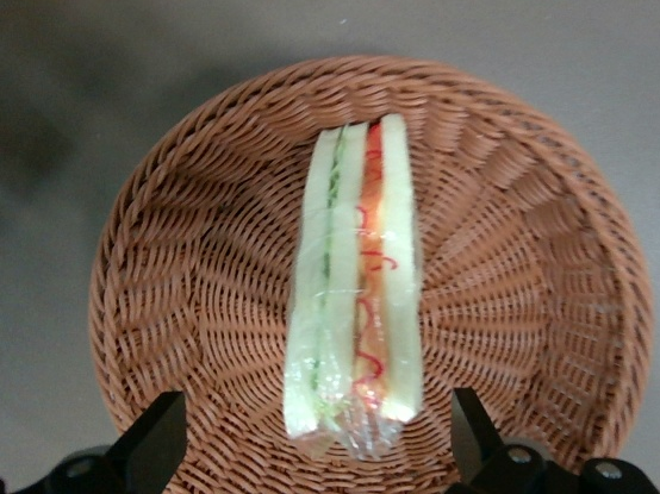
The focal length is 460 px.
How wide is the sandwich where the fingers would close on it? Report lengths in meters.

About 0.054 m.

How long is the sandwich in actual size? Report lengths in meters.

It's 0.150 m long.

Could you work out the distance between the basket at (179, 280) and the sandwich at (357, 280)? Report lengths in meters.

It's about 0.119 m.

